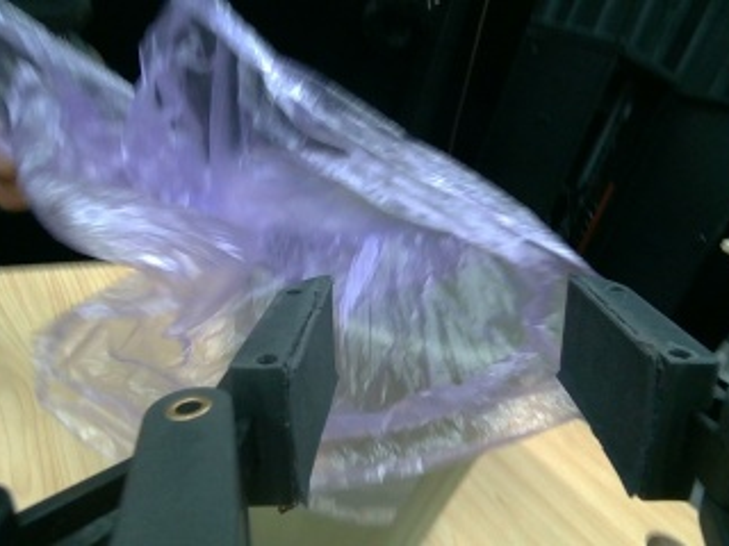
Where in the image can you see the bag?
[301, 262]

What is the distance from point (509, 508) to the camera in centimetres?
39.4

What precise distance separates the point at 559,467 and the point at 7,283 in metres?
0.546

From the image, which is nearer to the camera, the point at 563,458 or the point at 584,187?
the point at 563,458

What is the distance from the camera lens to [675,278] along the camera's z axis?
1547mm

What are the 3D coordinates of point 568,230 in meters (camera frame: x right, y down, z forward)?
(0.863, -0.178, 2.027)

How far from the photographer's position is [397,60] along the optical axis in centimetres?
143.2

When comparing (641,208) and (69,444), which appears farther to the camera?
(641,208)

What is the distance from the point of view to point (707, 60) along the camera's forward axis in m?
1.789

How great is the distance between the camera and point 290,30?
4.127 ft

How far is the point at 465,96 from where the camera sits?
1536 mm

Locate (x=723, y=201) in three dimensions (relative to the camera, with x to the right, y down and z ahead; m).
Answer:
(1.097, -0.220, 1.418)

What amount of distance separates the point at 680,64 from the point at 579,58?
2.389ft

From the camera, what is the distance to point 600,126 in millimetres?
1869

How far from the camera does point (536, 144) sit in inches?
61.05

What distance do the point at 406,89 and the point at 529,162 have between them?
46.1 cm

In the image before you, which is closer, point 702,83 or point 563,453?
point 563,453

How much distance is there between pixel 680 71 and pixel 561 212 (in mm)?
701
